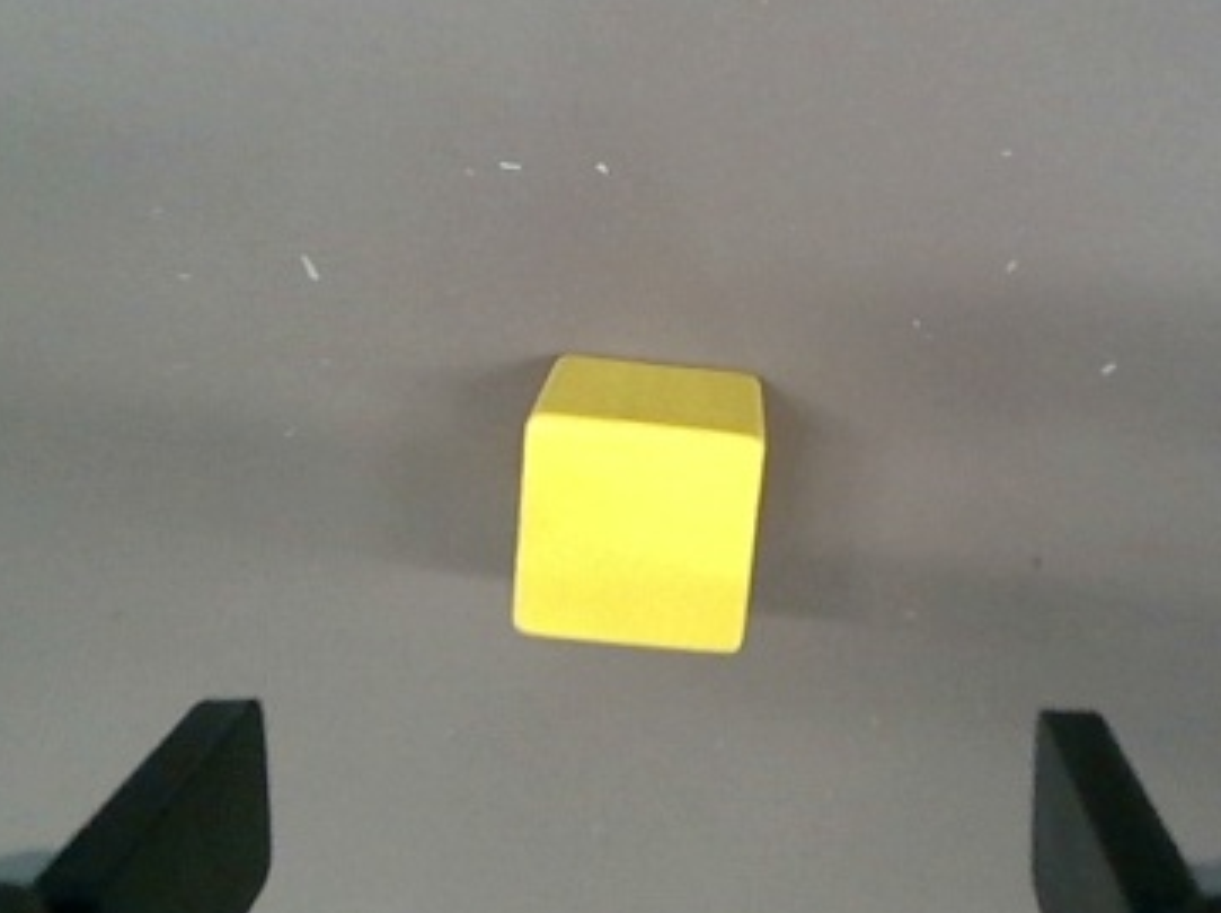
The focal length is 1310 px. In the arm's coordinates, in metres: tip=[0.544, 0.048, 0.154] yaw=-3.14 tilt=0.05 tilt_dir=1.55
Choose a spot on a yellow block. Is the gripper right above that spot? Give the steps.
Yellow block: at (640, 448)
Where the gripper would land: (692, 459)
Gap right in the picture ≈ -0.011 m
Gap up in the picture ≈ 0.003 m
Picture right, in the arm's axes = (cos(yaw), sin(yaw)) = (cos(-3.14), sin(-3.14)) = (-1.000, -0.002)
Picture up, in the arm's axes = (-sin(yaw), cos(yaw)) = (0.002, -1.000)
Move = gap right * picture right + gap up * picture up = -0.011 * (-1.000, -0.002) + 0.003 * (0.002, -1.000) = (0.011, -0.003) m
New position = tip + move = (0.544, 0.048) + (0.011, -0.003) = (0.555, 0.045) m
Length of the move = sqrt(0.011^2 + (-0.003)^2) = 0.011 m
Lined up (within 0.02 m)? 0.011 < 0.02, so yes
